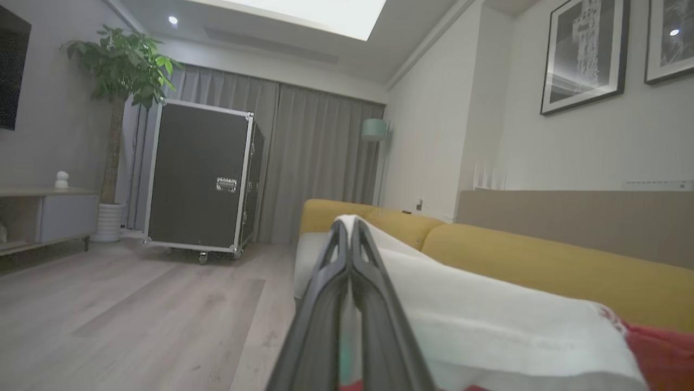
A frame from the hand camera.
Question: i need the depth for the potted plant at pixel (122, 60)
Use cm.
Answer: 212.9 centimetres

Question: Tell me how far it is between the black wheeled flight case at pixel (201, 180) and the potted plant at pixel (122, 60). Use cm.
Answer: 125.0 centimetres

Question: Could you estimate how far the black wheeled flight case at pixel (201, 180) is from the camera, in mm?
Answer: 2099 millimetres

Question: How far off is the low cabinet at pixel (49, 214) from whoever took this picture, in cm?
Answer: 161.5 centimetres

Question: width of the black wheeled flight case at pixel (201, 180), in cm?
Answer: 70.6 centimetres

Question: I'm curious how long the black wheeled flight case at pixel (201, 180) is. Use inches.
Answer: 45.5 inches

